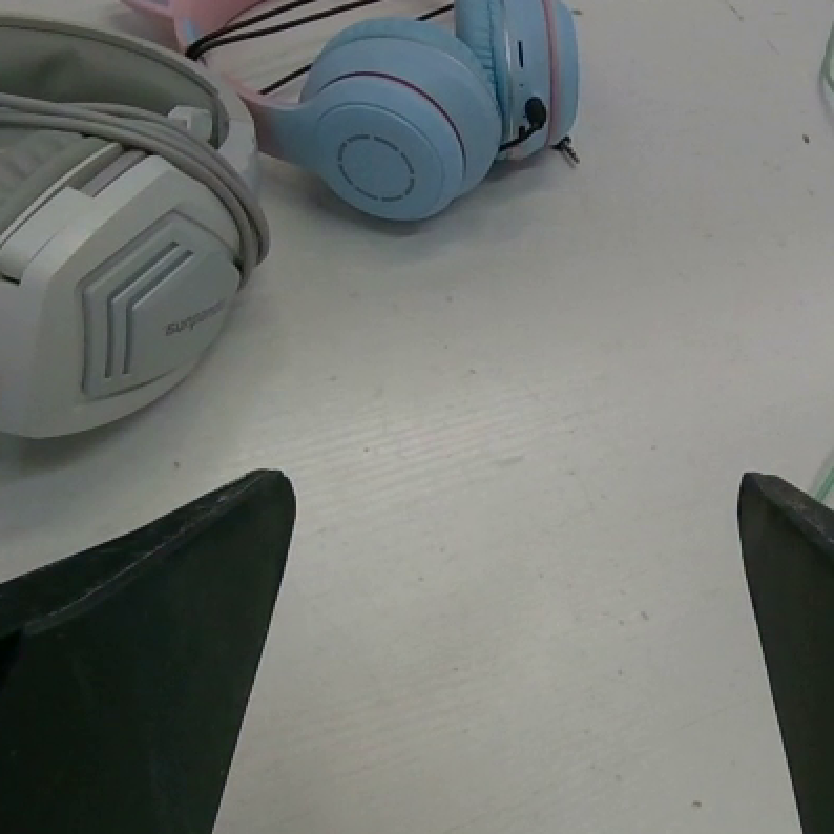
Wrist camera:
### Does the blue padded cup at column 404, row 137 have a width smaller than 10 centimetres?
Yes

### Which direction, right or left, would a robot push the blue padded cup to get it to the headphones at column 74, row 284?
Left

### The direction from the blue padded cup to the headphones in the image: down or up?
Down

